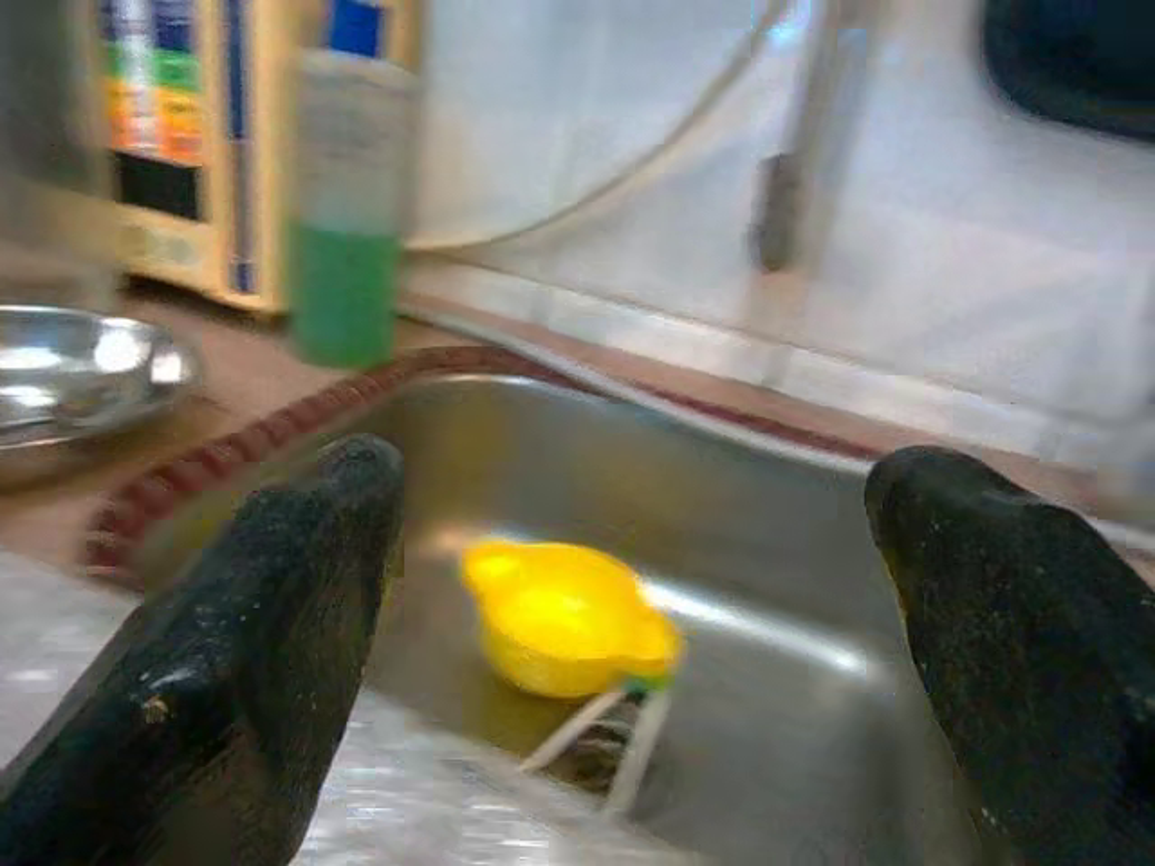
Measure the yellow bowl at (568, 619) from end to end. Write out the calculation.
Actual size ≈ 11.0 cm
Edge pixels: (482, 619), (666, 619)
Apparent size = 666 - 482 = 184 px
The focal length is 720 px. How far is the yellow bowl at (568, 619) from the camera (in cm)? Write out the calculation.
Depth = focal length × actual size / apparent size = 720 × 11.0 / 184 = 43.0 cm
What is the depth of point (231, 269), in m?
0.428
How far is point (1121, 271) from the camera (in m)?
0.452
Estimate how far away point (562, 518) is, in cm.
50.8
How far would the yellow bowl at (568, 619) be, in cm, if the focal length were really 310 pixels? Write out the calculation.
Depth = focal length × actual size / apparent size = 310 × 11.0 / 184 = 18.5 cm
